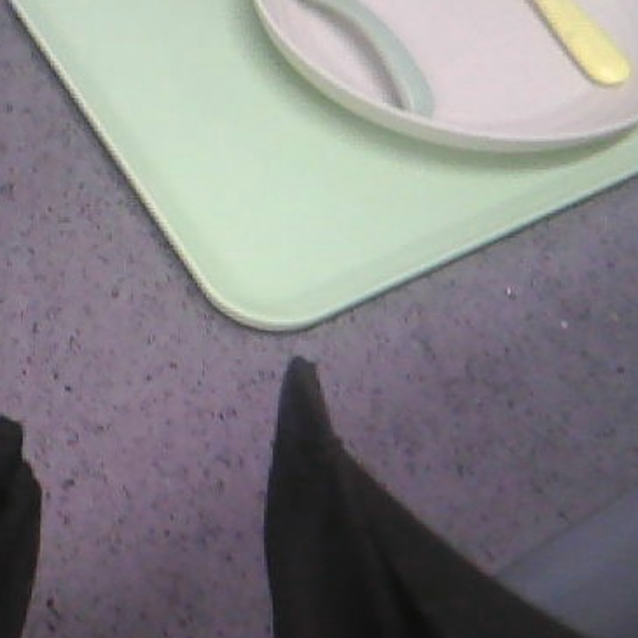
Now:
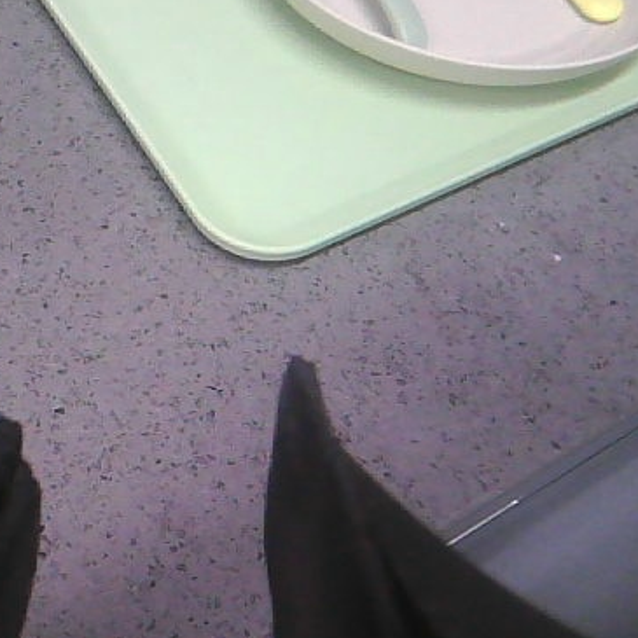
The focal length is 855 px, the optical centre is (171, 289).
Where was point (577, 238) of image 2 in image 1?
[584, 304]
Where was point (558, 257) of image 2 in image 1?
[565, 324]
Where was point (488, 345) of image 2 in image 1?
[496, 414]
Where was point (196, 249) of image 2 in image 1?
[205, 316]
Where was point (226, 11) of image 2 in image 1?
[234, 75]
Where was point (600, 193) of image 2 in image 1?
[607, 257]
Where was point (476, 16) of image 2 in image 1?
[481, 78]
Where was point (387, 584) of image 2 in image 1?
on the gripper
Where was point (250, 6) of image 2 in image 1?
[258, 69]
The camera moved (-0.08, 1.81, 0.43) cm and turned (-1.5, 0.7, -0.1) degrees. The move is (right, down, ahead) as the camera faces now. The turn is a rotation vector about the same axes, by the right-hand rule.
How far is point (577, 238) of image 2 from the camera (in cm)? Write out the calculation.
In image 1: (584, 304)
Lens distortion: small
With the camera's turn undone = (584, 304) rotated by (1.5, -0.7, 0.1) degrees = (571, 282)
Parallax in y = 282 − 238 = 44 px
Pixels from centre = 282 − 289 = -7 px
Depth = (focal length × move down − pixels from centre × move ahead) / parallax = (855 × 1.81 − (-7) × 0.43) / 44 = (1547.55 − (-3.01)) / 44 = 1550.56 / 44 = 35.2 cm
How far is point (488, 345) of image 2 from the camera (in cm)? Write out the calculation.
In image 1: (496, 414)
Lens distortion: small
With the camera's turn undone = (496, 414) rotated by (1.5, -0.7, 0.1) degrees = (483, 391)
Parallax in y = 391 − 345 = 46 px
Pixels from centre = 391 − 289 = 102 px
Depth = (focal length × move down − pixels from centre × move ahead) / parallax = (855 × 1.81 − 102 × 0.43) / 46 = (1547.55 − 43.86) / 46 = 1503.69 / 46 = 32.7 cm
